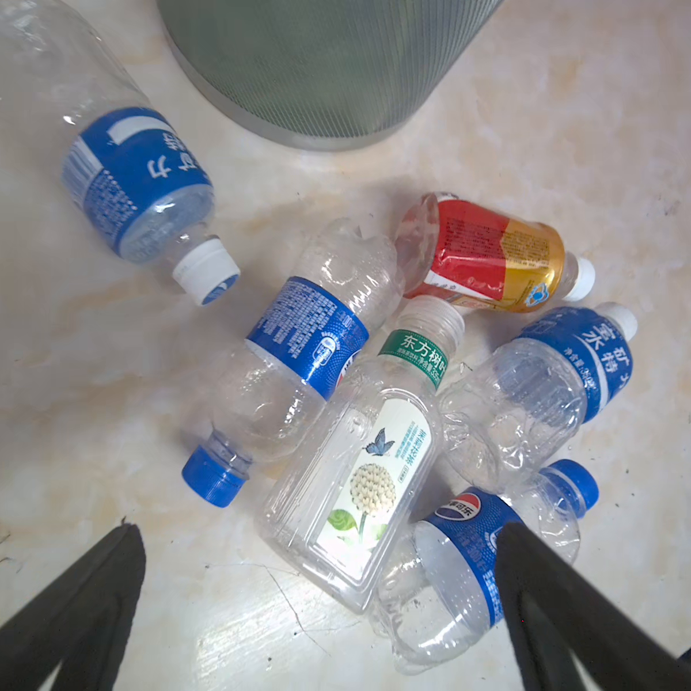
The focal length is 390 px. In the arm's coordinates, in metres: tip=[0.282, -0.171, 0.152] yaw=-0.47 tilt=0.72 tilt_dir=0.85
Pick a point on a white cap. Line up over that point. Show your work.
White cap: at (207, 272)
Where the gripper would land: (260, 476)
Offset right in the image ≈ -0.035 m
Offset up in the image ≈ 0.100 m
Image right, in the arm's axes = (cos(yaw), sin(yaw)) = (cos(-0.47), sin(-0.47)) = (0.892, -0.453)
Image up, in the arm's axes = (-sin(yaw), cos(yaw)) = (0.453, 0.892)
Move = offset right × image right + offset up × image up = -0.035 × (0.892, -0.453) + 0.100 × (0.453, 0.892) = (0.014, 0.105) m
Goal = tip + move = (0.282, -0.171) + (0.014, 0.105) = (0.296, -0.066) m
Length of the move = √(0.014² + 0.105²) = 0.106 m
Already lined up (within 0.02 m)? 0.106 ≥ 0.02, so no
